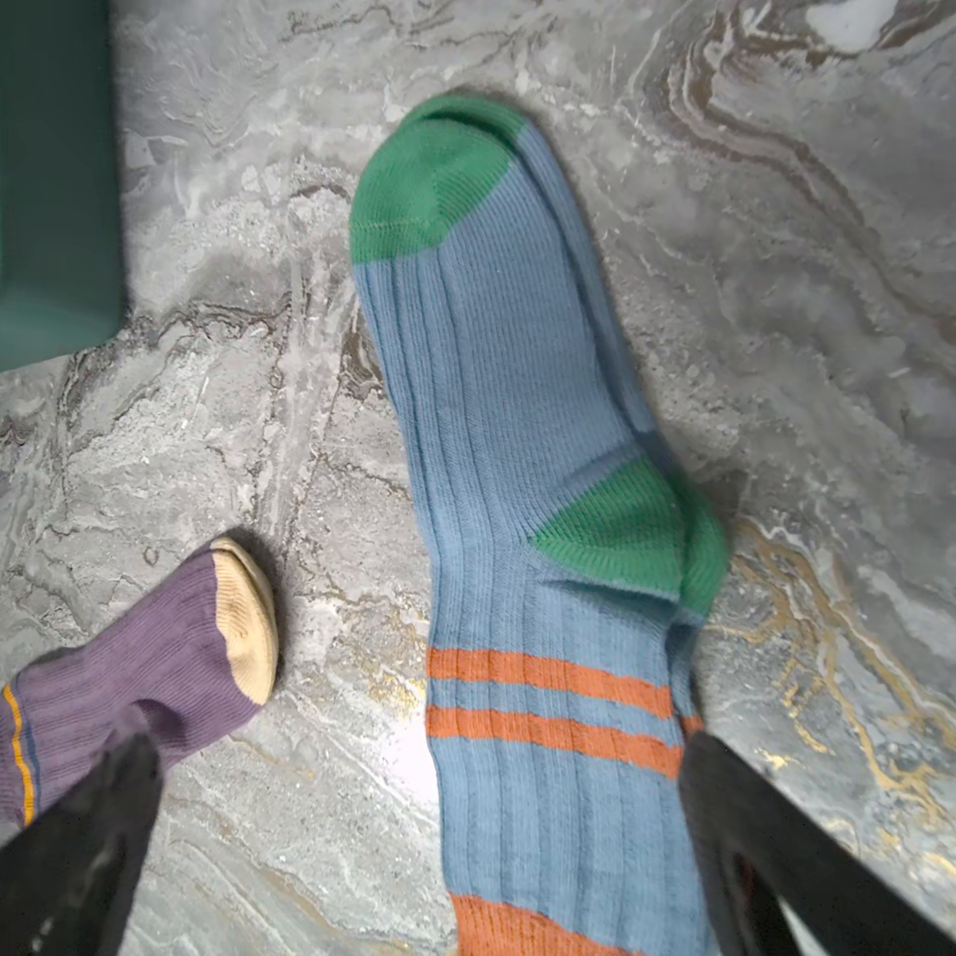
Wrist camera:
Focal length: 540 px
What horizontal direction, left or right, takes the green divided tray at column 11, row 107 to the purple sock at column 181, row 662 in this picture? right
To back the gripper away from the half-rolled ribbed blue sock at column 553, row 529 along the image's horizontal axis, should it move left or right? left
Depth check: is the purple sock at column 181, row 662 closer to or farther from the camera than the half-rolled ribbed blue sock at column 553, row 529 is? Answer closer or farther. farther
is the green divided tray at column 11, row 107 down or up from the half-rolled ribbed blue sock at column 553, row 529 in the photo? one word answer up
